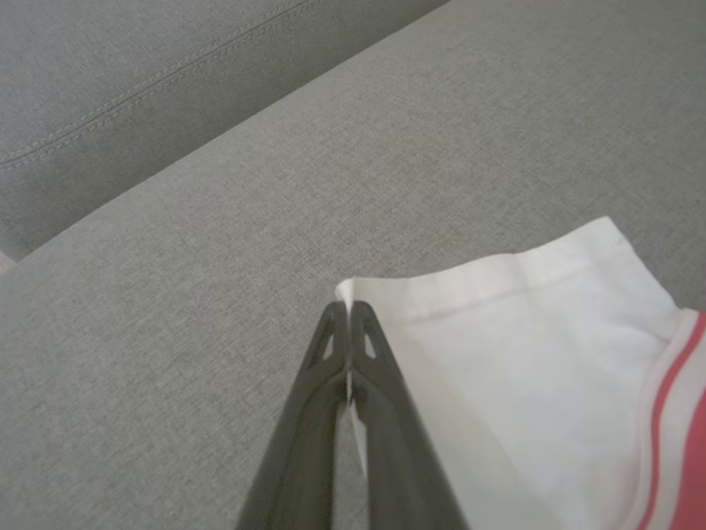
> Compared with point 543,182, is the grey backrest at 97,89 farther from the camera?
Yes
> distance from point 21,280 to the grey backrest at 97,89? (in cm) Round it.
17
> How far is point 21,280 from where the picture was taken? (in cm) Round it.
16
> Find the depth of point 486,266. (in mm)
146
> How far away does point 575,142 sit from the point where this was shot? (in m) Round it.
0.17
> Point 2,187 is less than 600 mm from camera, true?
Yes
